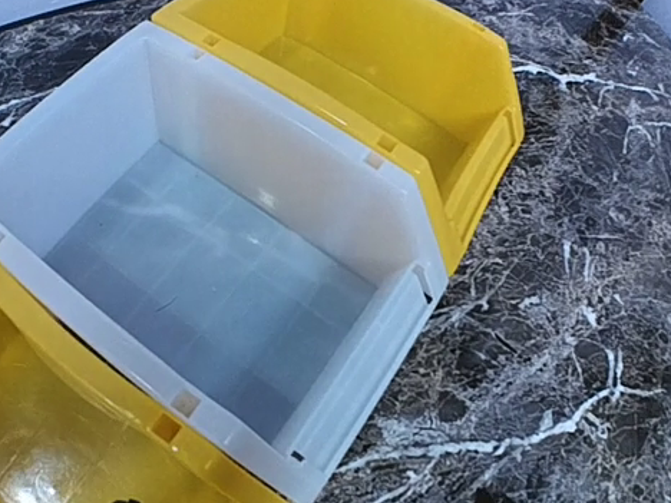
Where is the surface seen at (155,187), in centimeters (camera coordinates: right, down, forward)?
(-9.4, -3.4, 24.5)

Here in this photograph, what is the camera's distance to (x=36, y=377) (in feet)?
0.630

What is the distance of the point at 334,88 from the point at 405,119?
4.8cm

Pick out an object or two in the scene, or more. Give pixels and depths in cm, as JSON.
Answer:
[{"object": "white bin", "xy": [68, 165], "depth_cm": 19.4}]

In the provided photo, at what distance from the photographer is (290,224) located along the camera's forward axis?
9.77 inches

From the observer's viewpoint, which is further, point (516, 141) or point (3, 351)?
point (516, 141)

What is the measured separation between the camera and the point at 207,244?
23.9 cm

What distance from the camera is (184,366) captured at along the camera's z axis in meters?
0.212

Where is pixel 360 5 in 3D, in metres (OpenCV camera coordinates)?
(0.016, -0.144, 0.263)

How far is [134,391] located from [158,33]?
15.3 centimetres

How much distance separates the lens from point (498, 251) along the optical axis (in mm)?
277

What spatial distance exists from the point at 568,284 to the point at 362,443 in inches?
6.33

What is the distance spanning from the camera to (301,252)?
9.76 inches

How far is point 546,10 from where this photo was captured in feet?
1.364

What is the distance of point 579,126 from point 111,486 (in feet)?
1.273

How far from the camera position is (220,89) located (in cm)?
19.5

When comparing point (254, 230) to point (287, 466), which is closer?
point (287, 466)

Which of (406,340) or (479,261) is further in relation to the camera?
(479,261)
